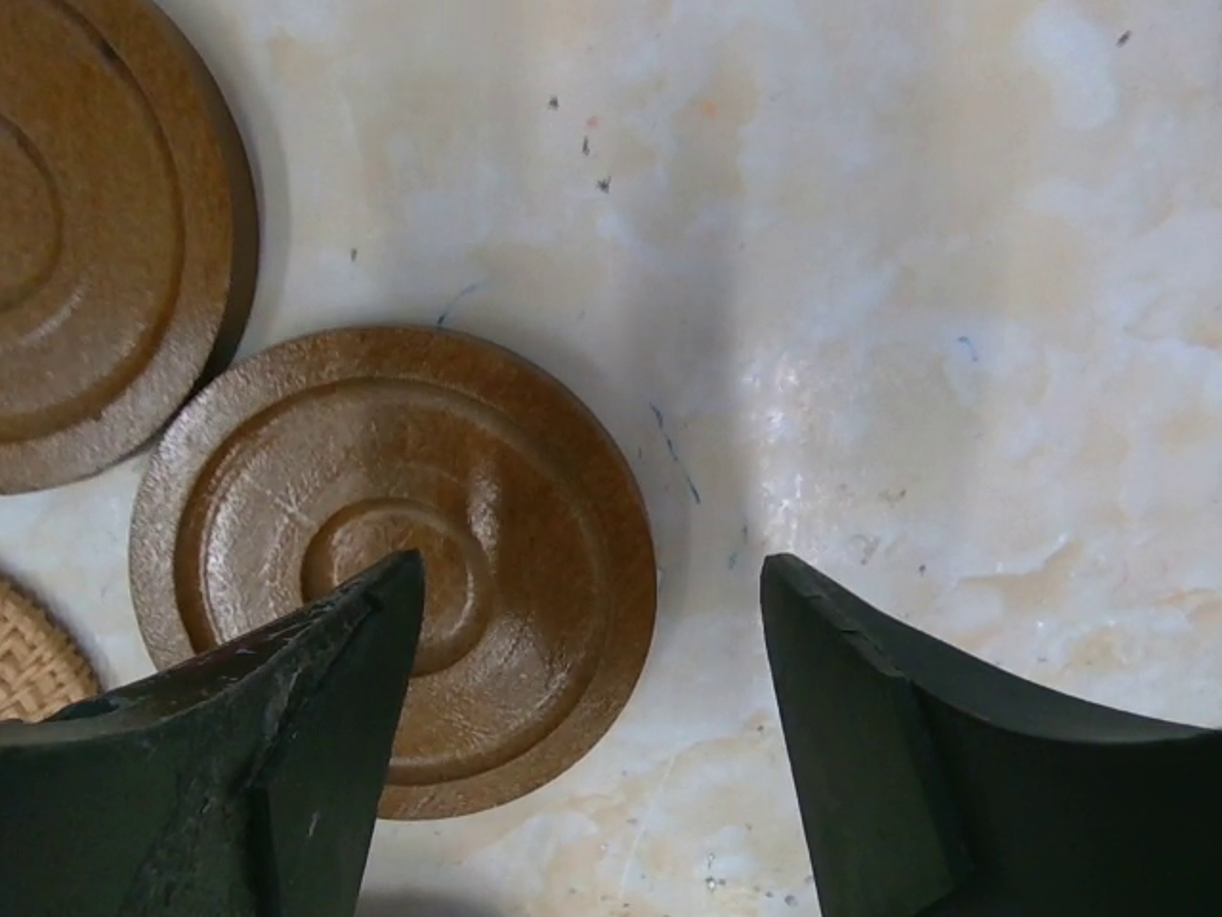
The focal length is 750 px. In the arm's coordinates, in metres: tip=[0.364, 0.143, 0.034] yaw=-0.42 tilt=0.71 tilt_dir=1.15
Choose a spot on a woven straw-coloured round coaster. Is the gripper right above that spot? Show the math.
Woven straw-coloured round coaster: pixel (48, 677)
Going straight down, the gripper lands at: (592, 558)
Gap right in the picture ~ -0.121 m
Gap up in the picture ~ -0.030 m
Picture right, in the arm's axes = (cos(yaw), sin(yaw)) = (cos(-0.42), sin(-0.42)) = (0.913, -0.408)
Picture up, in the arm's axes = (-sin(yaw), cos(yaw)) = (0.408, 0.913)
Move = gap right * picture right + gap up * picture up = -0.121 * (0.913, -0.408) + (-0.030) * (0.408, 0.913) = (-0.123, 0.022) m
Goal = tip + move = (0.364, 0.143) + (-0.123, 0.022) = (0.241, 0.165) m
Distance to move = sqrt((-0.123)**2 + 0.022**2) = 0.125 m
Lined up (within 0.02 m)? 0.125 >= 0.02, so no
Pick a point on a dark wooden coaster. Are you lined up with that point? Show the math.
Dark wooden coaster: pixel (346, 447)
Going straight down, the gripper lands at: (592, 558)
Gap right in the picture ~ -0.051 m
Gap up in the picture ~ 0.022 m
Picture right, in the arm's axes = (cos(yaw), sin(yaw)) = (cos(-0.42), sin(-0.42)) = (0.913, -0.408)
Picture up, in the arm's axes = (-sin(yaw), cos(yaw)) = (0.408, 0.913)
Move = gap right * picture right + gap up * picture up = -0.051 * (0.913, -0.408) + 0.022 * (0.408, 0.913) = (-0.038, 0.041) m
Goal = tip + move = (0.364, 0.143) + (-0.038, 0.041) = (0.326, 0.184) m
Distance to move = sqrt((-0.038)**2 + 0.041**2) = 0.056 m
Lined up (within 0.02 m)? 0.056 >= 0.02, so no
